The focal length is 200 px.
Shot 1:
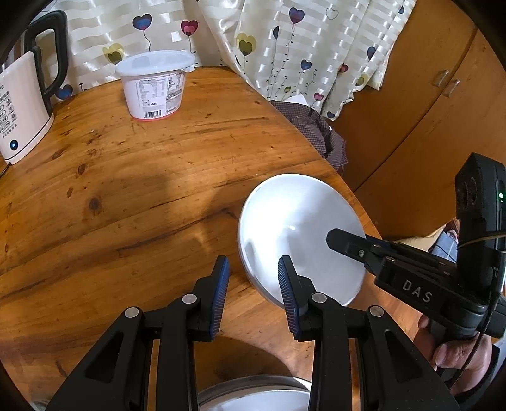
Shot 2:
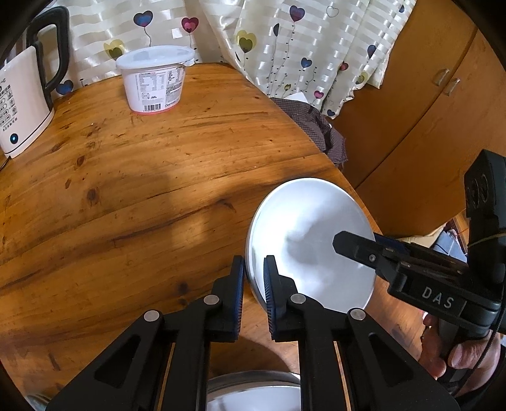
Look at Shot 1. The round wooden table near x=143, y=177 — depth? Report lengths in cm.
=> 19.0cm
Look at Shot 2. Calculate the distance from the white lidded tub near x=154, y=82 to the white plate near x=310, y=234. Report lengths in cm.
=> 26.3cm
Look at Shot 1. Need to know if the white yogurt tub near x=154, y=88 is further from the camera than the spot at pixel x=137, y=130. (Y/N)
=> N
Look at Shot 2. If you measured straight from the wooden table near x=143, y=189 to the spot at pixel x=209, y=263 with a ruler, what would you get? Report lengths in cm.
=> 10.2cm
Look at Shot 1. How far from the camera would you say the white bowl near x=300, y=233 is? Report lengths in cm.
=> 17.7cm
